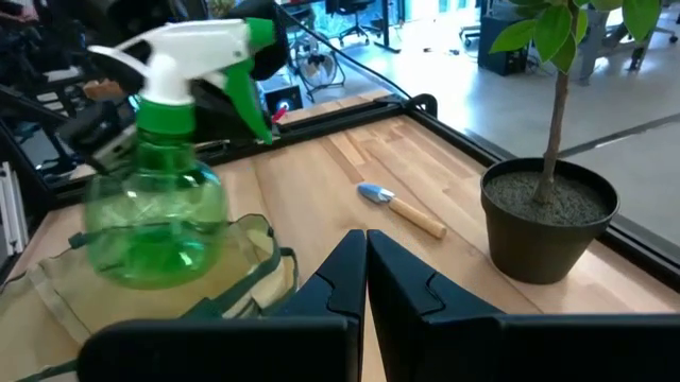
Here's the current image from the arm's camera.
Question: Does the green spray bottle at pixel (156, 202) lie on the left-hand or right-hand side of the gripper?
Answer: Going by the photo, left.

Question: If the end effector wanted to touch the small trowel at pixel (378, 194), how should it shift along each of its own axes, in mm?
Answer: Using the gripper's own axes, the move from the fingertips to the small trowel at pixel (378, 194) is 49 millimeters right, 133 millimeters down and 384 millimeters forward.

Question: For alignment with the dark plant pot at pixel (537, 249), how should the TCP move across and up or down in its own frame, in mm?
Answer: The sideways and vertical offset from the gripper's axis to the dark plant pot at pixel (537, 249) is 177 millimeters right and 112 millimeters down.

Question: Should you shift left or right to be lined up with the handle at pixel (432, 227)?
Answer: It's right for the handle at pixel (432, 227).

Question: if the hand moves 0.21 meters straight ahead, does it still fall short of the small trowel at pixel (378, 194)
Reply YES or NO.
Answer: YES

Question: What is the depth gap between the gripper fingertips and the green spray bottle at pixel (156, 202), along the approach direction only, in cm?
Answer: 10.8 centimeters forward.

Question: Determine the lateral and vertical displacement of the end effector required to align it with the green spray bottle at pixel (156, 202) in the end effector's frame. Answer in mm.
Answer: Aligning the claw with the green spray bottle at pixel (156, 202) in gripper coordinates takes 127 millimeters left and 30 millimeters down.

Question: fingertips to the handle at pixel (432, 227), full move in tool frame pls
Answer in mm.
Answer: Measured from the fingertips in gripper coordinates, the handle at pixel (432, 227) lies 110 millimeters right, 146 millimeters down and 302 millimeters forward.

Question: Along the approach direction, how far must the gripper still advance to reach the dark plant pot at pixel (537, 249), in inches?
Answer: Looks like 7.4 inches.

